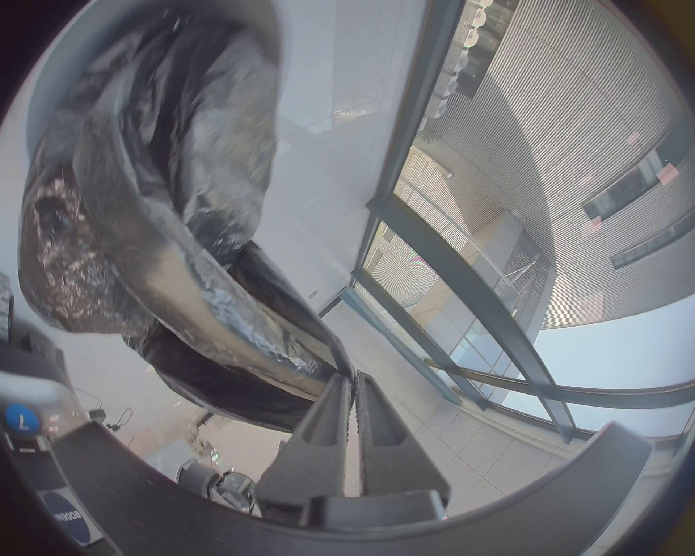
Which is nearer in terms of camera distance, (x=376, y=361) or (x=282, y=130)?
(x=282, y=130)

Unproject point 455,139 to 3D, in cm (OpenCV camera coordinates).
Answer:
(42.0, -54.0, 56.9)

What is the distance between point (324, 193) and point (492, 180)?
2.231 ft

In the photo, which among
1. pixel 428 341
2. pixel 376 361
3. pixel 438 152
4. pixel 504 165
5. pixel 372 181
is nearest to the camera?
pixel 504 165

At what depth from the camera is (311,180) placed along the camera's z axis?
594 mm

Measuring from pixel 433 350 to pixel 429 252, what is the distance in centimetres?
183.1

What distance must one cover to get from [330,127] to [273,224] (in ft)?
1.220

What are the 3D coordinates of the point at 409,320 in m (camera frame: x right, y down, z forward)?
(0.807, 0.561, 2.363)

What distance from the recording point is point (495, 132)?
0.435 m

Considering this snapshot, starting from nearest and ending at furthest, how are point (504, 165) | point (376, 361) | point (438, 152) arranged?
point (504, 165) < point (438, 152) < point (376, 361)

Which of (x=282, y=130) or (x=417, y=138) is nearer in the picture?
(x=282, y=130)

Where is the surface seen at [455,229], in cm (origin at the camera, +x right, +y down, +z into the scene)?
(58.6, -26.4, 92.7)

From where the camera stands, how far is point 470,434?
2081mm

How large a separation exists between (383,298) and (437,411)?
2.875 m

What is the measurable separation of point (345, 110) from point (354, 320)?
328.4cm

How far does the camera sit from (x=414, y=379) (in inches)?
127.73

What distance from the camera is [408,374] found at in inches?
128.31

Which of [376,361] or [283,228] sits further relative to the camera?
[376,361]

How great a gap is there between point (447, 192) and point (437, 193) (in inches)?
2.67

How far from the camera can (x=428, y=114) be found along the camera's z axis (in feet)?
1.824

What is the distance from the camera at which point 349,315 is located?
3.469 m

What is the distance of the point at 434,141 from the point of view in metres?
0.641

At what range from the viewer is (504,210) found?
62.1cm
